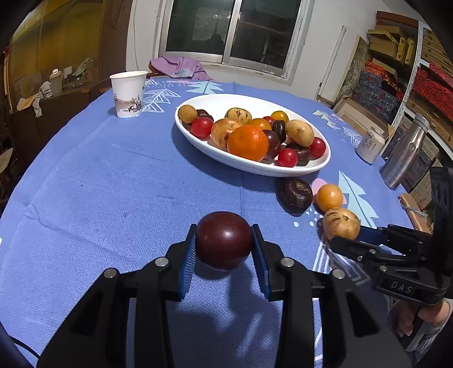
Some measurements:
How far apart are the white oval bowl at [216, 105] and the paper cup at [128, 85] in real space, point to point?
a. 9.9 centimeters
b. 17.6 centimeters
b.

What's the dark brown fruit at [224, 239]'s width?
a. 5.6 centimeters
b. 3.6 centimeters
b.

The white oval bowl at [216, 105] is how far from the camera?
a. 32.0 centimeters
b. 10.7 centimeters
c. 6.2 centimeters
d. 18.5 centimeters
a.

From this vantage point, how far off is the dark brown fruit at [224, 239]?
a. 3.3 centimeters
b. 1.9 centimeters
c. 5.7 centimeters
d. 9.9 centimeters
d.

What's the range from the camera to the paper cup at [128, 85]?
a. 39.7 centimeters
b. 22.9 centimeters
b.

